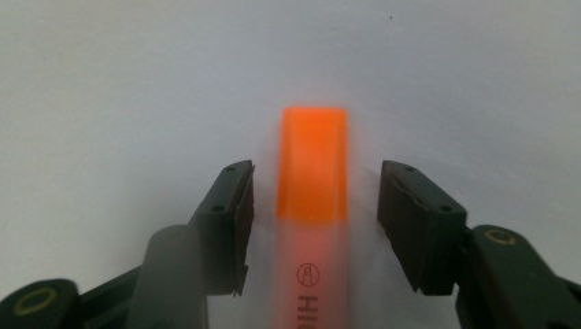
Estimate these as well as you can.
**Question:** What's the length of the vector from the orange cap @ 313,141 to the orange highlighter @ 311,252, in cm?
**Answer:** 3.7

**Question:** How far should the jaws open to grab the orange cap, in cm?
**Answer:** 2.3

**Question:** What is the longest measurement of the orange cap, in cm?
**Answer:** 4.0

